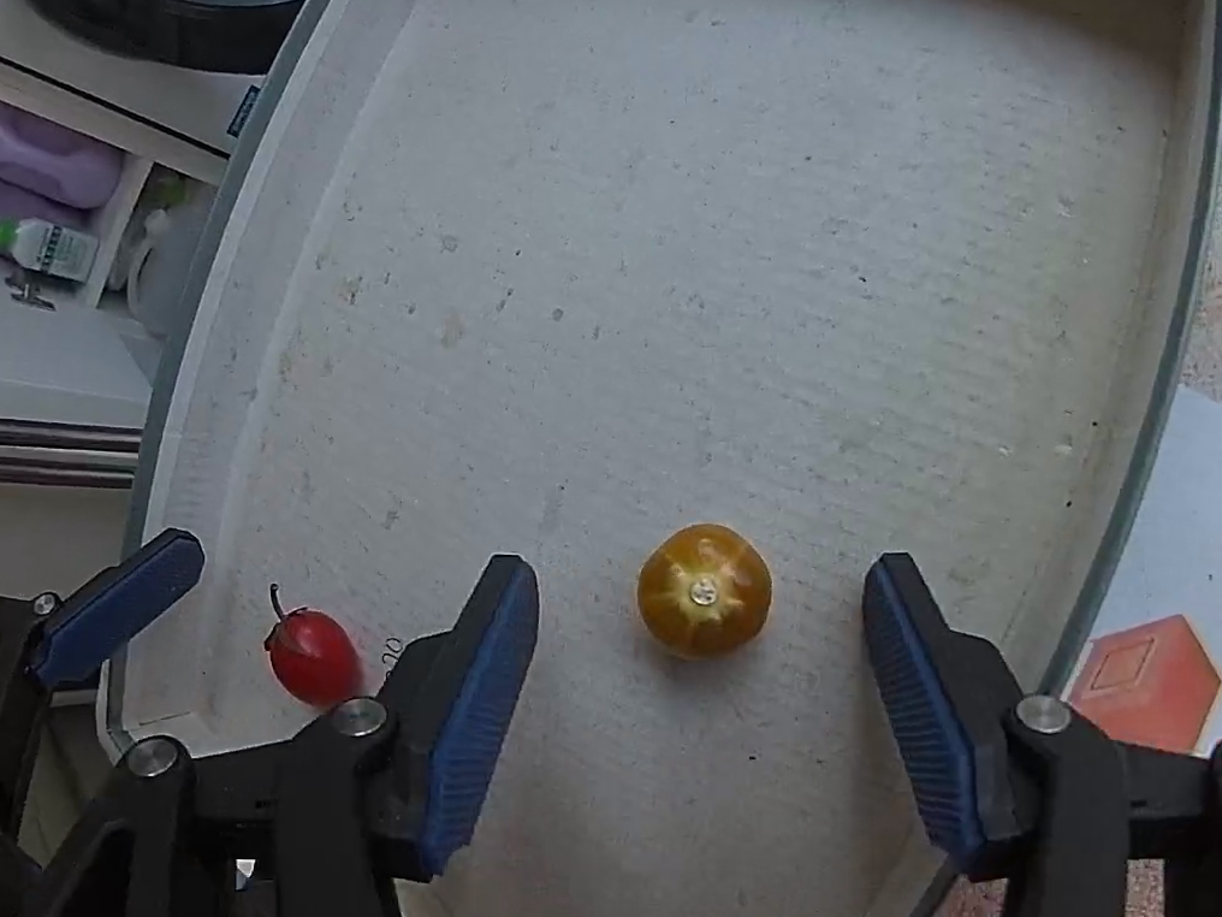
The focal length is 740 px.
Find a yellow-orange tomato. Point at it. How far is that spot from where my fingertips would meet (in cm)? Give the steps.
Where the fingertips would meet: pixel (703, 590), depth: about 12.9 cm
Yellow-orange tomato: pixel (705, 583), depth: about 12.2 cm
Forward = object depth - fingertip depth = 12.2 - 12.9 = -0.7 cm
Right of the fingertips: about 0.0 cm
Down from the fingertips: about -0.3 cm
Total distance = sqrt(forward^2 + right^2 + down^2) = sqrt((-0.7)^2 + 0.0^2 + (-0.3)^2) = 0.8 cm
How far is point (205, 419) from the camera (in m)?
0.174
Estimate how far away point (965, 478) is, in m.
0.125
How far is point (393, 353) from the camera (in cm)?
17.0
